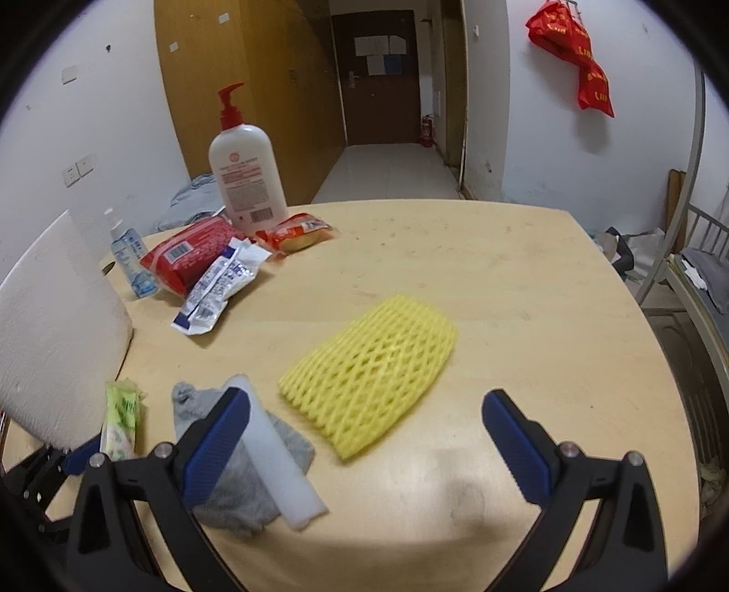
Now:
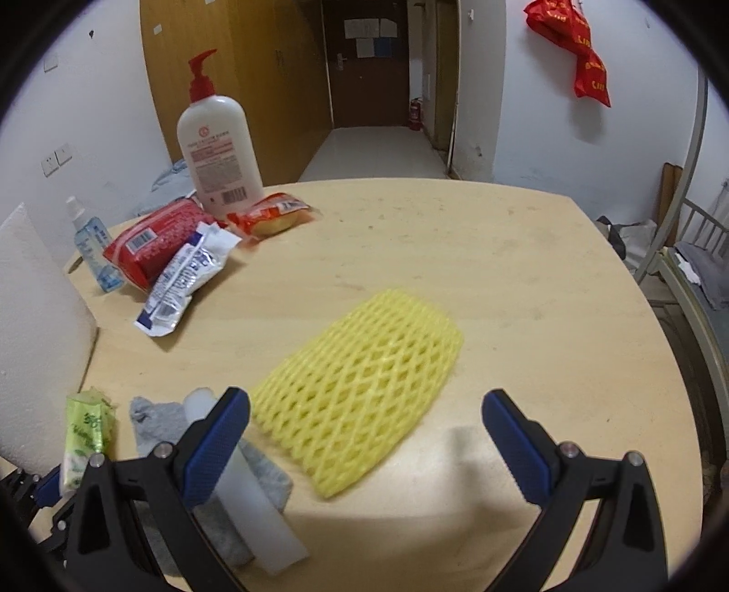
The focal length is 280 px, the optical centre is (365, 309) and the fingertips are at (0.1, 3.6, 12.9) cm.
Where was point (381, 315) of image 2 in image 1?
[390, 315]
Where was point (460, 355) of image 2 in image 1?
[456, 348]
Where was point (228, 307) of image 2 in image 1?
[259, 311]
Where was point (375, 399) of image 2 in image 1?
[384, 377]
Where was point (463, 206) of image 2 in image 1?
[464, 224]
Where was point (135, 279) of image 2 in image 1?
[173, 286]
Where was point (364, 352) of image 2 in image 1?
[376, 343]
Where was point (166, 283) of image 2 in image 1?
[203, 290]
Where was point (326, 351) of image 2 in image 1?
[346, 342]
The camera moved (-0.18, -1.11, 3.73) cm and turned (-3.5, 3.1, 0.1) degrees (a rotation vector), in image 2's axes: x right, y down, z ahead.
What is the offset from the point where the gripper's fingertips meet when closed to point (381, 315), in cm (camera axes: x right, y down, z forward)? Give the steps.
Same point in image 1: (390, 315)
Lens distortion: small
Corrected for the turn = (390, 315) rotated by (3.5, -3.1, -0.1) degrees = (375, 298)
Shift in y = 298 - 315 = -17 px
Pixels from centre = 298 - 309 = -11 px
Depth = (focal length * move down - pixels from centre * move ahead) / shift = (280 * (-1.11) - (-11) * 3.73) / (-17) = (-310.8 - (-41.03)) / (-17) = -269.77 / (-17) = 15.9 cm
Right of the camera = (x - centre x) * depth / focal length = (381 - 365) * 15.9 / 280 = 0.9 cm
Down from the camera = (y - centre y) * depth / focal length = (315 - 309) * 15.9 / 280 = 0.3 cm
Offset = (right, down, depth) - fingertips = (0.9, 0.3, 15.9) - (0.1, 3.6, 12.9) = (0.8, -3.3, 3.0) cm
Between the fingers? no
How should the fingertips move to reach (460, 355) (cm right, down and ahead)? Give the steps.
Same point in image 1: (456, 348)
Lens distortion: small
Corrected for the turn = (456, 348) rotated by (3.5, -3.1, -0.1) degrees = (439, 330)
Shift in y = 330 - 355 = -25 px
Pixels from centre = 330 - 309 = 21 px
Depth = (focal length * move down - pixels from centre * move ahead) / shift = (280 * (-1.11) - 21 * 3.73) / (-25) = (-310.8 - 78.33) / (-25) = -389.13 / (-25) = 15.6 cm
Right of the camera ≈ 5.6 cm
Down from the camera ≈ 2.7 cm
Offset = (right, down, depth) - fingertips = (5.6, 2.7, 15.6) - (0.1, 3.6, 12.9) = (5.5, -0.9, 2.7) cm
Between the fingers? no
